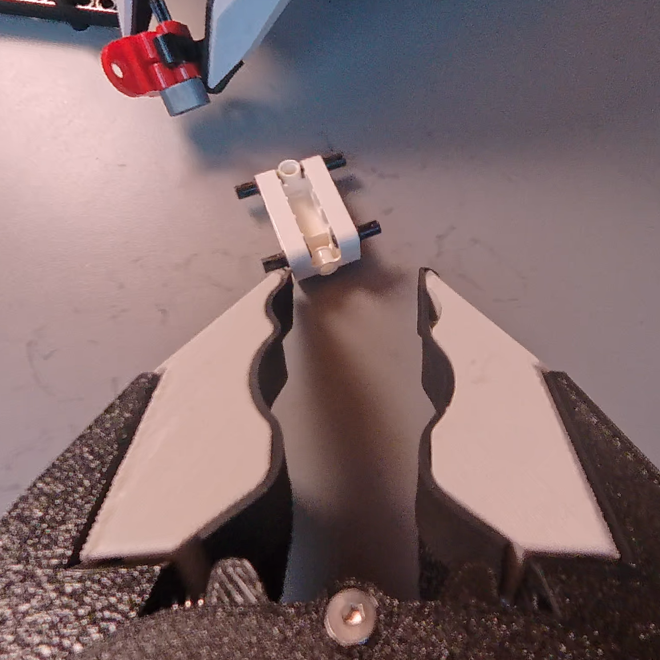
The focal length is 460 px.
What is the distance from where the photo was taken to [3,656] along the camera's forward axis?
0.056 m

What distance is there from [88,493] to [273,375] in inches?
1.70

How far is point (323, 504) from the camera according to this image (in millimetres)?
144

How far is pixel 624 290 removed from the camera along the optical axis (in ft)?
0.517

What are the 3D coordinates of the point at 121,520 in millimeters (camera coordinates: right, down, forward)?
(-29, 27, 69)

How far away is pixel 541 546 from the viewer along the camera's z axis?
6.2 centimetres

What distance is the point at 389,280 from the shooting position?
0.161m

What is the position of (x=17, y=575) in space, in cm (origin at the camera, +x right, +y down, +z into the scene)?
(-4.0, 3.2, 6.3)

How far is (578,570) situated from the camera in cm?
5.9

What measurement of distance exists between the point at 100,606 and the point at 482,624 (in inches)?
1.81

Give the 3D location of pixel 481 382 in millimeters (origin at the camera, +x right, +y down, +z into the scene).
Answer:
(31, 10, 90)

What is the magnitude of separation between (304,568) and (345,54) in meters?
0.187

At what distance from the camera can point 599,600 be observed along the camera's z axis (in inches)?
2.18

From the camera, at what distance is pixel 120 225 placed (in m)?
0.167

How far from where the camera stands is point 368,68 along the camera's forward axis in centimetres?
18.1
